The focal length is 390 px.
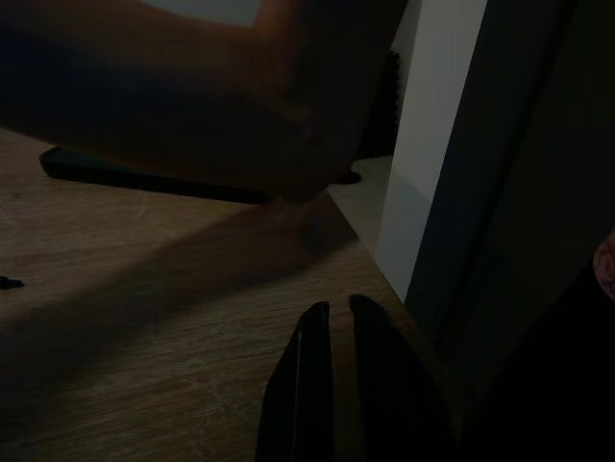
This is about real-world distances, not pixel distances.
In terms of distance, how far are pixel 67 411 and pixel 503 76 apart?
60.5cm

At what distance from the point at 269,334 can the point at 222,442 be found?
4.6 cm

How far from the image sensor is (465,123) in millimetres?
567

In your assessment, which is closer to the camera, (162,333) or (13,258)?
(162,333)

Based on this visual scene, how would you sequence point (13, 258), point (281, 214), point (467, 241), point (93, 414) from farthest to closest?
point (467, 241) > point (281, 214) > point (13, 258) > point (93, 414)

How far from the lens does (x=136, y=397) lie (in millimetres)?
132

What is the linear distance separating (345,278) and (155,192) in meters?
0.150

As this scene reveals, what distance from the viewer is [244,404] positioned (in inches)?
5.22

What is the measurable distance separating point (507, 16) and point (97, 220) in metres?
0.534

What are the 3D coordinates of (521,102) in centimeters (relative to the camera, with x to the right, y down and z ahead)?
(31.5, -18.5, 56.7)

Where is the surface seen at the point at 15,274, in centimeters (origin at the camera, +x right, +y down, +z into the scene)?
(-14.0, 2.2, 18.4)

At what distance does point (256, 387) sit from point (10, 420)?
7.8 centimetres

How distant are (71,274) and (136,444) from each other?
10.0cm

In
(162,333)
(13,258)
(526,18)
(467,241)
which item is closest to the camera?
(162,333)

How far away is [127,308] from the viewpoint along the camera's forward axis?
16.8 cm

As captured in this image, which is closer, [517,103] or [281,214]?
[281,214]

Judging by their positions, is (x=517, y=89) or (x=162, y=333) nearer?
(x=162, y=333)

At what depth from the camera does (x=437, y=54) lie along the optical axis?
56.8 cm

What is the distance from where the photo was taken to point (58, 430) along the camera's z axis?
12.2cm

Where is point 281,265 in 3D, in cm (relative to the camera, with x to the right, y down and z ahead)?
(-1.4, 1.9, 20.0)

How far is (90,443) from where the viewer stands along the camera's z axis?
119 mm

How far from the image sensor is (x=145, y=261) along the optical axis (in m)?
0.198

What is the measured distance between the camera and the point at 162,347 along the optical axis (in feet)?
0.492
